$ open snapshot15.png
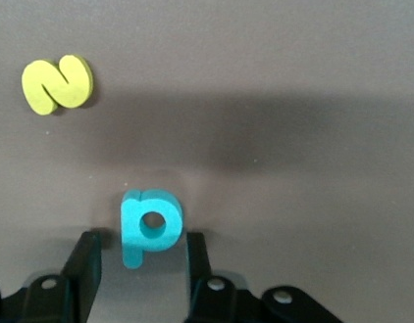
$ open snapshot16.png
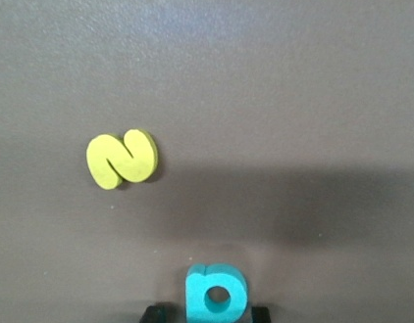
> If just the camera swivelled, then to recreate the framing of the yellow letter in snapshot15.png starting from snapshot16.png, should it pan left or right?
right
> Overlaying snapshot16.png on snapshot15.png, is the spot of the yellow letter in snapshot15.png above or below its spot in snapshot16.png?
above
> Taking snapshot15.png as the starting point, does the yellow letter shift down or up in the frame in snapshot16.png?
down
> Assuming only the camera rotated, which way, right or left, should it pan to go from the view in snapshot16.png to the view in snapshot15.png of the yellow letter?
right
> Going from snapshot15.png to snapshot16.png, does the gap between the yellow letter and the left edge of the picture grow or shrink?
grow
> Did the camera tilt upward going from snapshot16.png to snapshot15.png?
no
